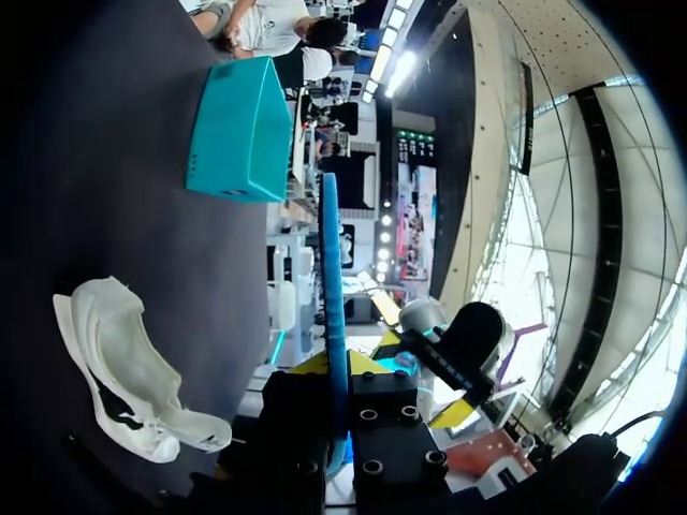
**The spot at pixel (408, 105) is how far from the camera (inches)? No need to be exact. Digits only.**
217

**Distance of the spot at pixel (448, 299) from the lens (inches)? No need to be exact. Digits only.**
236

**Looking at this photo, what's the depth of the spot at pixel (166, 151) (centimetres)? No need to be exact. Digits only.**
26

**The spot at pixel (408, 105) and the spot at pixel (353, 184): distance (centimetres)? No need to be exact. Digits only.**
316

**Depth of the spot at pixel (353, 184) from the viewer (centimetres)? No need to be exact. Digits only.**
615

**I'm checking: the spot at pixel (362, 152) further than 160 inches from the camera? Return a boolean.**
True

